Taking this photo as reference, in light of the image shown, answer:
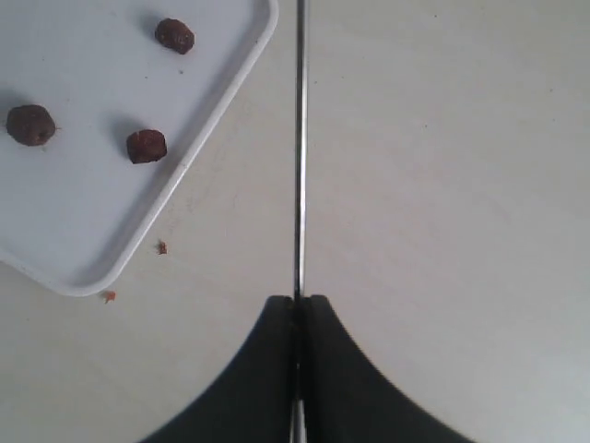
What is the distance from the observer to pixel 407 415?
67 millimetres

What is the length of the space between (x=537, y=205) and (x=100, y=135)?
0.32 m

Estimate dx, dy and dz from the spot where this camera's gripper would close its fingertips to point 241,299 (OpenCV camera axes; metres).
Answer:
(-0.038, 0.035, 0.203)

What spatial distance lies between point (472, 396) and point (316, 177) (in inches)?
7.70

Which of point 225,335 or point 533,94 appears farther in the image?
point 533,94

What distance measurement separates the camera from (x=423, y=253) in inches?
13.24

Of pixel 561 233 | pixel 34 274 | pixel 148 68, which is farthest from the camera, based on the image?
pixel 561 233

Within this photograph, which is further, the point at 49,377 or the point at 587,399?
the point at 587,399

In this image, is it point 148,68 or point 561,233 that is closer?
point 148,68

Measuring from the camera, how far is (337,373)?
0.08 meters

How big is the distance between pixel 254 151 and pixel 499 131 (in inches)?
7.30

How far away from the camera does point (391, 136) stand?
33.9 cm

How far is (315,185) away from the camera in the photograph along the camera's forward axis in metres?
0.33

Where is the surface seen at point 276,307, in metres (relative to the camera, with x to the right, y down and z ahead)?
(-0.004, 0.025, 0.108)

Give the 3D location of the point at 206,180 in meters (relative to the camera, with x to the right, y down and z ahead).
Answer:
(-0.062, -0.016, 0.325)

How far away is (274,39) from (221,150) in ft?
0.30

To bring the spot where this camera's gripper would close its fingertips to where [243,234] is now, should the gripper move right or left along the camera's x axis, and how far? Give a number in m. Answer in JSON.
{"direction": "left", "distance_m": 0.037}

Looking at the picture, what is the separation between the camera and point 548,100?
35.2 cm

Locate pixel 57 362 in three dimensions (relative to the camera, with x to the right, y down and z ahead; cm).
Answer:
(-15.9, 10.7, 30.9)

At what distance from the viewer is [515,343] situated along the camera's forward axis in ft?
1.11

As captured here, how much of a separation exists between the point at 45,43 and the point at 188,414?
1.077 feet

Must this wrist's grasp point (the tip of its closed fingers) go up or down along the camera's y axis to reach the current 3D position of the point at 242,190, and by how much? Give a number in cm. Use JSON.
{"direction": "up", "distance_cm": 4.3}

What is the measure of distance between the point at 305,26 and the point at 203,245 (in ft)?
0.58

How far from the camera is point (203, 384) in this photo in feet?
1.04

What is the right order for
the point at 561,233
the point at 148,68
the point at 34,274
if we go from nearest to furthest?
the point at 34,274 < the point at 148,68 < the point at 561,233

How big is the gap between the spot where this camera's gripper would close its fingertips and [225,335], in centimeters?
21.5

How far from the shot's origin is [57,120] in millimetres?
317
